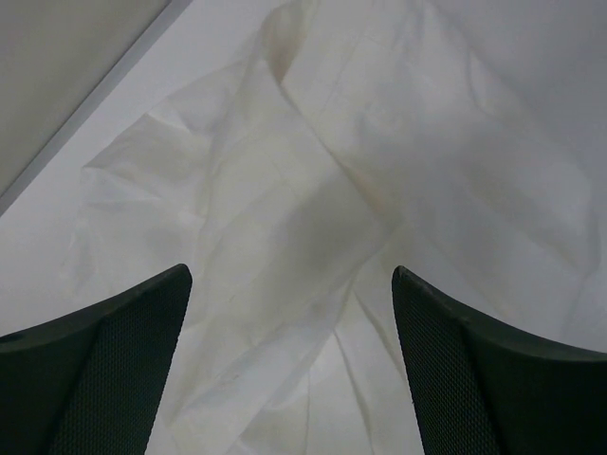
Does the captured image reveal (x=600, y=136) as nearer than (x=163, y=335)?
No

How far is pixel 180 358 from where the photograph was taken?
0.327 metres

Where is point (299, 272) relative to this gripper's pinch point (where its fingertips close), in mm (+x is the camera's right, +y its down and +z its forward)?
(3, 16, 148)

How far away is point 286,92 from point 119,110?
0.527ft

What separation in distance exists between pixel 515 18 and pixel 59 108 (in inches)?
15.44

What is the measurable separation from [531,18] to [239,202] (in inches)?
9.88

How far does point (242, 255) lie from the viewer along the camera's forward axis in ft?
1.018

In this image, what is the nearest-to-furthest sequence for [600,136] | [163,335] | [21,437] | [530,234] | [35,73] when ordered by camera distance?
[21,437]
[163,335]
[530,234]
[600,136]
[35,73]

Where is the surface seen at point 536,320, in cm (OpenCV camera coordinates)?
(13.6, 5.3, 21.6)

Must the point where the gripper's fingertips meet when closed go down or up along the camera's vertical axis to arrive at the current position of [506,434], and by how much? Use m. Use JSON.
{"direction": "down", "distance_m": 0.021}

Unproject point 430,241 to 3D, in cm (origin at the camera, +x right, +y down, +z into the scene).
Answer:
(8.4, 0.7, 24.6)

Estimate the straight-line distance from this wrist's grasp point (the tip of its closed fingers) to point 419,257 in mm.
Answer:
131

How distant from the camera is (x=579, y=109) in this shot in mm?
249

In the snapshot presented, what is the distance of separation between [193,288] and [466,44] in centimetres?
28.6

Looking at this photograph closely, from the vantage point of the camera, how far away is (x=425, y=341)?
110mm

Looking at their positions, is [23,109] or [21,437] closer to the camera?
[21,437]

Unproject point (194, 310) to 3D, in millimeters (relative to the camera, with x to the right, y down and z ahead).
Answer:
(-94, 69, 323)

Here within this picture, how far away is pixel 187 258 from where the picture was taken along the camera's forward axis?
1.065 ft

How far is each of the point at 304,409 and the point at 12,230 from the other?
33.7 centimetres

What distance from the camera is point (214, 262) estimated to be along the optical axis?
31.7 cm

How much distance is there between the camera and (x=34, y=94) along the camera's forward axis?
1.060ft

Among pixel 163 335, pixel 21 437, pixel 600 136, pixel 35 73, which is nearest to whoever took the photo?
pixel 21 437

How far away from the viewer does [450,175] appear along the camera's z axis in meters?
0.241

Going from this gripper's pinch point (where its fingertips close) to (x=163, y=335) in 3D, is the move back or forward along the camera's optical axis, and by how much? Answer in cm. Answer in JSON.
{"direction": "back", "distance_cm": 2.6}

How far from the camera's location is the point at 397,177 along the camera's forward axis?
25.9cm
